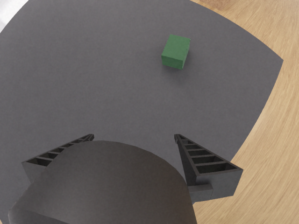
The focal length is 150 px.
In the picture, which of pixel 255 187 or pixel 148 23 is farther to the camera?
pixel 255 187

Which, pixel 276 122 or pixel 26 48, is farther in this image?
pixel 276 122

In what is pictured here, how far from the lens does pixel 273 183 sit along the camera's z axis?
2.566ft

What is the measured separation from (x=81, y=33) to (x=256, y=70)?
372 millimetres

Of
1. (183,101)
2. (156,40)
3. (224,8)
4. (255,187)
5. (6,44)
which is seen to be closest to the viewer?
(183,101)

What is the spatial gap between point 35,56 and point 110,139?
0.33m

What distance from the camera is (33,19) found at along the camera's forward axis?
0.38 meters

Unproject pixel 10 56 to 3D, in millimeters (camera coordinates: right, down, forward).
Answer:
(-510, -205, 350)

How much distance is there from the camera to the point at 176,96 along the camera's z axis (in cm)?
22.0

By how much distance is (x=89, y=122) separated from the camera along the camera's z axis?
0.23 meters

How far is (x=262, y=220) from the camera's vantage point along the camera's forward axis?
0.72 meters

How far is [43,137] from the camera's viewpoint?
24.1 cm

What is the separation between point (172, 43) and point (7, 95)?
1.530ft

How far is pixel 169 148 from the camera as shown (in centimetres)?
20.4

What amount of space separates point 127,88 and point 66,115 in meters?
0.13

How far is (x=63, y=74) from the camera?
0.875 feet

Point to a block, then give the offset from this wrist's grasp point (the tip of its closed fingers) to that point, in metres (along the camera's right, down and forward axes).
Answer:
(175,51), offset (0.058, -0.117, 0.047)

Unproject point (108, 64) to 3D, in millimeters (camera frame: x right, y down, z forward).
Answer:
(-74, -85, 253)
